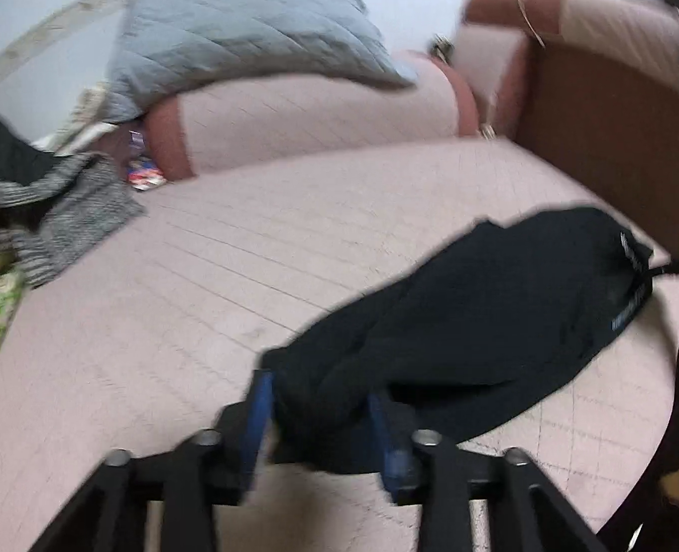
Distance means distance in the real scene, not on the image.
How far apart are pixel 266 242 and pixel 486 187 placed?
1.254 ft

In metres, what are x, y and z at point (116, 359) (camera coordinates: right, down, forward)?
(-0.209, 0.076, 0.229)

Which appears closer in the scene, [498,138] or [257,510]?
[257,510]

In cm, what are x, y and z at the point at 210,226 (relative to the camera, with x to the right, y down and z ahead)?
(-17.7, -7.0, 39.7)

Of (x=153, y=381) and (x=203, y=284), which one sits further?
(x=203, y=284)

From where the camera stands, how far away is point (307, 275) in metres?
0.316

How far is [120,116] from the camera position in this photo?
453 mm

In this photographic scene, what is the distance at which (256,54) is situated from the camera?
0.479 m

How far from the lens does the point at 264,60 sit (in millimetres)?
493

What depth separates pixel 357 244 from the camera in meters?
0.355

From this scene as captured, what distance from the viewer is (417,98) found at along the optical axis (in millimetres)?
619

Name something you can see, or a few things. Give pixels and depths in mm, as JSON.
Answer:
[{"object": "black pants", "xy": [495, 312], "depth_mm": 241}, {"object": "pink quilted sofa seat", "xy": [219, 287], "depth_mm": 305}, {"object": "grey quilted pillow", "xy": [244, 35], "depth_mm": 446}]

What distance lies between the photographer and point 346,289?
30.1cm

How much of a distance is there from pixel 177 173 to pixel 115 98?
8.86 inches

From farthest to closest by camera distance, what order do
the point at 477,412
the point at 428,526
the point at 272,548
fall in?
the point at 477,412
the point at 272,548
the point at 428,526

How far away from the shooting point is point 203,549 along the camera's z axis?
36 millimetres

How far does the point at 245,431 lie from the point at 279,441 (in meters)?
0.116

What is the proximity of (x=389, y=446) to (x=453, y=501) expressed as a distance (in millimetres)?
26
